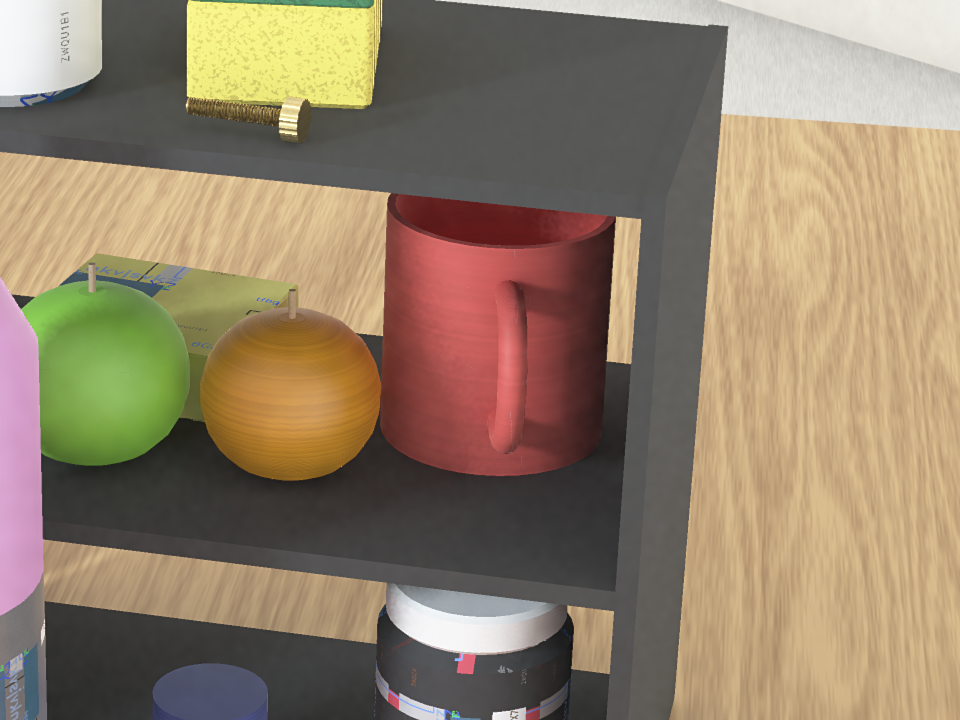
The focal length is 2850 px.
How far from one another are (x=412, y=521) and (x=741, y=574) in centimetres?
31.9

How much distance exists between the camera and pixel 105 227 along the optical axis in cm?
160.6

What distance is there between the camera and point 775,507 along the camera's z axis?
132.0 cm

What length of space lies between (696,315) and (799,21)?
11.232 feet

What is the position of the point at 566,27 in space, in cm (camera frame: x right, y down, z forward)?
(3.1, -12.1, 103.5)

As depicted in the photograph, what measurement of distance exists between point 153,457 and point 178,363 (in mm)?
42

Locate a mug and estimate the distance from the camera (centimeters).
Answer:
(494, 334), 98.6 centimeters

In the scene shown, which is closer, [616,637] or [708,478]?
[616,637]

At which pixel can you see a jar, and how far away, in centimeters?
[471, 657], 99.2 centimeters

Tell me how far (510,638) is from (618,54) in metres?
0.209

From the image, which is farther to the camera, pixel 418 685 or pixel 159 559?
pixel 159 559

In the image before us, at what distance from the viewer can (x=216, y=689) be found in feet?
3.439

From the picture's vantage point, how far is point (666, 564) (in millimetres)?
1039

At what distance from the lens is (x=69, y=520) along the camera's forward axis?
963 mm

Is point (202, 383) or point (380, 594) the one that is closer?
point (202, 383)

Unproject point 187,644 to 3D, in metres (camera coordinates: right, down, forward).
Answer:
(-0.119, 0.116, 1.166)

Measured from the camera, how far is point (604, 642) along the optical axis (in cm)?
119.8

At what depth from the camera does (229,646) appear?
3.825ft

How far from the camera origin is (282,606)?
3.984 feet
